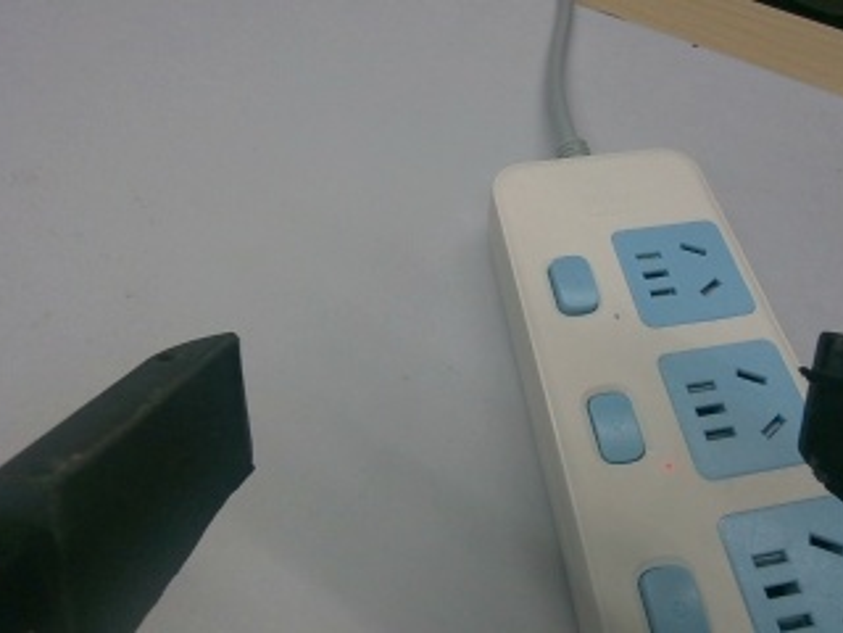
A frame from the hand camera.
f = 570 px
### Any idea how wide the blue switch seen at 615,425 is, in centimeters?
1.1cm

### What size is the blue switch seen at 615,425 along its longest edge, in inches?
0.7in

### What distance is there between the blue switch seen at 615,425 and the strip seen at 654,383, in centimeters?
1.7cm

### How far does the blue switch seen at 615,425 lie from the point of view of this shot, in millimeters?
142mm

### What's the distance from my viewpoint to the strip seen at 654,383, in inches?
5.9in

